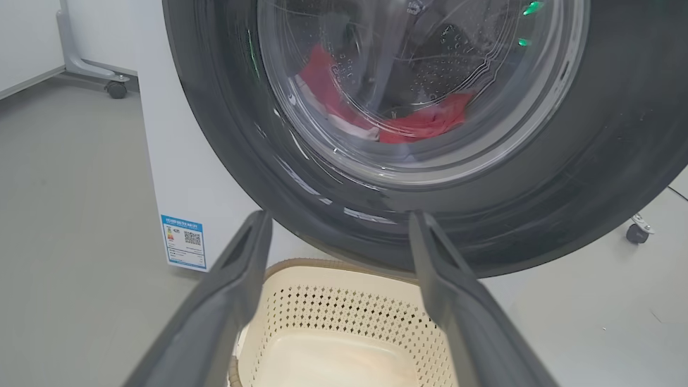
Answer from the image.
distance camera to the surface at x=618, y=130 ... 297 mm
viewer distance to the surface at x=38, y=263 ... 515 mm
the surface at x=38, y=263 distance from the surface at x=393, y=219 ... 544 mm
